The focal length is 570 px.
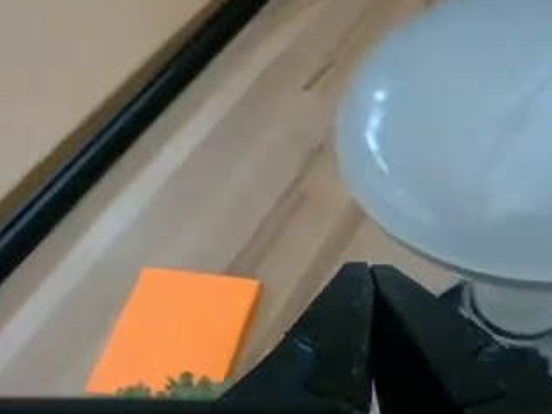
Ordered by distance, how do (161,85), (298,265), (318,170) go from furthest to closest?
(161,85) → (318,170) → (298,265)

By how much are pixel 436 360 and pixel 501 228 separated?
55 millimetres

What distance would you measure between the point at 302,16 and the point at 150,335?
0.954 ft

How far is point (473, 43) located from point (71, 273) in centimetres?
29.3

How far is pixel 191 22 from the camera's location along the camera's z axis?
0.516m

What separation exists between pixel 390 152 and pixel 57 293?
0.281 m

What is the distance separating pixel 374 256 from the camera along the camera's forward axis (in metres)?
0.303

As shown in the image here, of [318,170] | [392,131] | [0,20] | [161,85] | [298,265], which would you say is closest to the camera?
[392,131]

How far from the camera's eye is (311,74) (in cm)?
41.7

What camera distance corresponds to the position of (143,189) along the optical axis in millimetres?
389

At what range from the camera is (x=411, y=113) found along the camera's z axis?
131 mm

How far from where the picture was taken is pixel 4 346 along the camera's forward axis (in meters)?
0.336

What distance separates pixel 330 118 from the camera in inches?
14.98

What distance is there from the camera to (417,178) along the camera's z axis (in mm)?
122

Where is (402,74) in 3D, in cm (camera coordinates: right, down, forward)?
(3.1, -3.2, 13.8)

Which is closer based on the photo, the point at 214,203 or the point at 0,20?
the point at 214,203

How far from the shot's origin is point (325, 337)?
0.074 metres

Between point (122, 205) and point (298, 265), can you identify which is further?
point (122, 205)

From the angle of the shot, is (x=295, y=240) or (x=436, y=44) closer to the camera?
(x=436, y=44)

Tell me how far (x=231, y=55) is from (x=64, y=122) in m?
0.147

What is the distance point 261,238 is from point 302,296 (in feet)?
0.161

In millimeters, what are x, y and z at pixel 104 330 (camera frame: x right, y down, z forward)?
(-95, 69, 324)

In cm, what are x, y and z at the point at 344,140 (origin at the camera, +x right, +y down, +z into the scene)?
(1.7, -1.6, 13.7)
